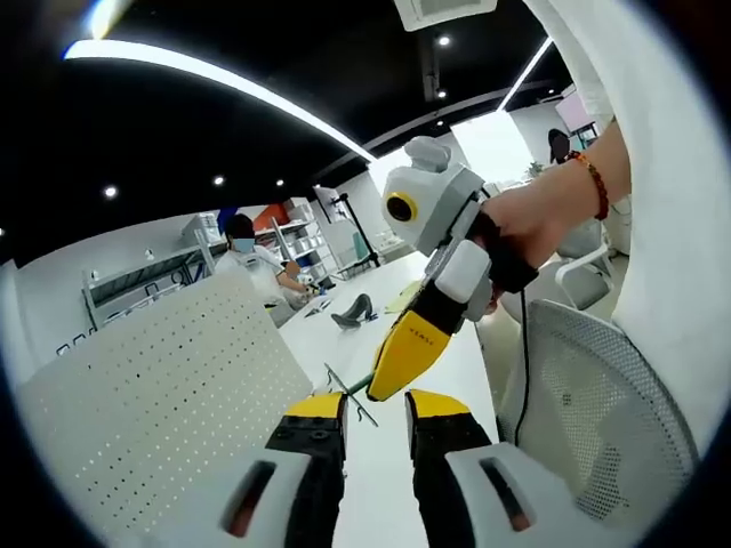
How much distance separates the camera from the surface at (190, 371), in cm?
30.5
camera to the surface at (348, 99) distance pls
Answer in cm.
277.7
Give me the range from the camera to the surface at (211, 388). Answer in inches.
13.0
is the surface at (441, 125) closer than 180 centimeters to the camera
no
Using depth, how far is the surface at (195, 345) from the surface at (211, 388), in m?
0.083
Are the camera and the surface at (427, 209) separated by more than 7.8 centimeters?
yes
